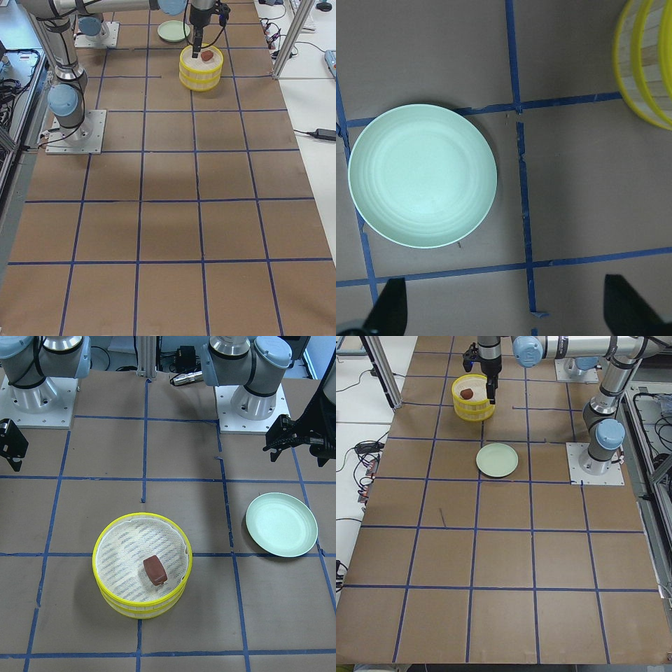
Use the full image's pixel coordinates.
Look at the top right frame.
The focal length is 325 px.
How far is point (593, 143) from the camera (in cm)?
45.7
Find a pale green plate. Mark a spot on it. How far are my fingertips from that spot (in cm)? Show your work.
Where the fingertips would meet: pixel (502, 285), depth ≈ 16.0 cm
Pale green plate: pixel (423, 176), depth ≈ 45.7 cm
Ahead = object depth − fingertip depth = 45.7 − 16.0 = 29.7 cm
Right of the fingertips ≈ -8.8 cm
Down from the fingertips ≈ -4.8 cm
Distance = √(ahead² + right² + down²) = √(29.7² + (-8.8)² + (-4.8)²) = 31.3 cm
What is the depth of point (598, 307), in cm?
51.4
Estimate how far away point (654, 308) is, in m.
0.517
